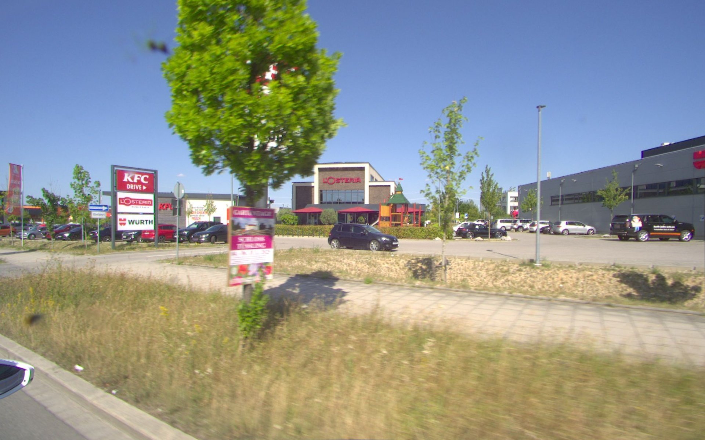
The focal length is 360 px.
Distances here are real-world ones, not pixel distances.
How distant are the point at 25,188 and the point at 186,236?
560 inches

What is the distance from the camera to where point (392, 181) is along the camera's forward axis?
50.5 meters

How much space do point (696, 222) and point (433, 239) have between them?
764 inches

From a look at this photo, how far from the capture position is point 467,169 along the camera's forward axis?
12043 mm

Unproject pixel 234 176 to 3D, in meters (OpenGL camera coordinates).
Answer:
(-1.39, 0.58, -4.26)

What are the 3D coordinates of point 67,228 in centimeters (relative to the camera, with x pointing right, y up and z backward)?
(-3165, -23, -4001)

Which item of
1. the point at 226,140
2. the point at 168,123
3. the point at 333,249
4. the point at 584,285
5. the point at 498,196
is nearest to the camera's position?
the point at 226,140

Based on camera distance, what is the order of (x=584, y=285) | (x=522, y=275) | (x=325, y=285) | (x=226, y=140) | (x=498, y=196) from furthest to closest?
(x=498, y=196)
(x=522, y=275)
(x=584, y=285)
(x=325, y=285)
(x=226, y=140)

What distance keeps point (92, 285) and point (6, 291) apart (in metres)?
1.26

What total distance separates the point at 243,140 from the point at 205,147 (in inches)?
17.9

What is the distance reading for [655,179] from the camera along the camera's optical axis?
30851 mm

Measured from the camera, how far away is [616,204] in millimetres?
30938

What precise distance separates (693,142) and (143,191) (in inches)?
3127

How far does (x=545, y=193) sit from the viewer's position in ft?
161

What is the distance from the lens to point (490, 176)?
29.4 m

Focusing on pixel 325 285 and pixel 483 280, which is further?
pixel 483 280

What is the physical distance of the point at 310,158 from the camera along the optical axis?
401 centimetres

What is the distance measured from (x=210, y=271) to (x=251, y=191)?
7579mm

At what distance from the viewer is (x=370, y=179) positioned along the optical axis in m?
52.4

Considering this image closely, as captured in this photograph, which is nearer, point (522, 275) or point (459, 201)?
point (459, 201)

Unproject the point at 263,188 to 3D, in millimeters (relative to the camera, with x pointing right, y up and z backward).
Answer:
(-1061, 436, -4251)

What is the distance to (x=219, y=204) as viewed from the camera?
193 feet

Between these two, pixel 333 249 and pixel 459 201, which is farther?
pixel 333 249
